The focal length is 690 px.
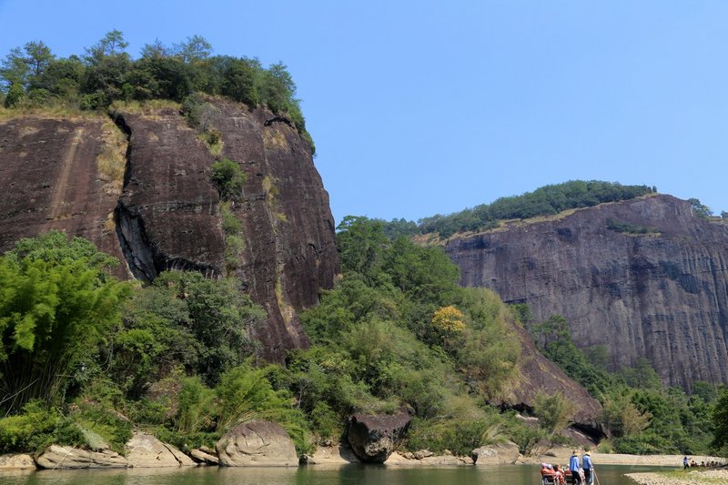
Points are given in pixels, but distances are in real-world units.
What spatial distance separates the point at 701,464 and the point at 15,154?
39669 mm

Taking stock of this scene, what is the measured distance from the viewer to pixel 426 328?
47844mm

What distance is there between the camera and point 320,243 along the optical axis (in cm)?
4831

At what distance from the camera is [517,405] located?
167 feet

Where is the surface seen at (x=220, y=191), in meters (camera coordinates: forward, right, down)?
(38.09, -7.94, -2.82)

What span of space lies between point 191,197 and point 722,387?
30.1m

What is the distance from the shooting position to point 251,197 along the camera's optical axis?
3931cm

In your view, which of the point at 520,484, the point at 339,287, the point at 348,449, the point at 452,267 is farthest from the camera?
the point at 452,267

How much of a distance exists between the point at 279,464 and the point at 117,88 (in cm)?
2588

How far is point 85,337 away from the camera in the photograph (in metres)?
22.3

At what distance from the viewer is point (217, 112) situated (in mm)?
41938

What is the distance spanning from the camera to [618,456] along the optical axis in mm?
48844

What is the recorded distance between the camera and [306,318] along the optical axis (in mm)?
41344

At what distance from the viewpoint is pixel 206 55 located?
46219 mm

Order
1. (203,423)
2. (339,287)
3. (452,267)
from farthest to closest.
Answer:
(452,267) > (339,287) > (203,423)

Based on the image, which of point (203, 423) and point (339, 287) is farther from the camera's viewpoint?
point (339, 287)

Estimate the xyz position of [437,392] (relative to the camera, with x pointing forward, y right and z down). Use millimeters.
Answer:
(36531, 3892, 7977)

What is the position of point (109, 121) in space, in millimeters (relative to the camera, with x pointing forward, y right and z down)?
(39562, -14633, -6963)

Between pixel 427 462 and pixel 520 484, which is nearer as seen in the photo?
pixel 520 484

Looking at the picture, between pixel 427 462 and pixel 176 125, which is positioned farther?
pixel 176 125

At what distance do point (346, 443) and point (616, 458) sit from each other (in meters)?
25.0

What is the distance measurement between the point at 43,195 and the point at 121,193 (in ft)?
12.2

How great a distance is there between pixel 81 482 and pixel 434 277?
39134 millimetres
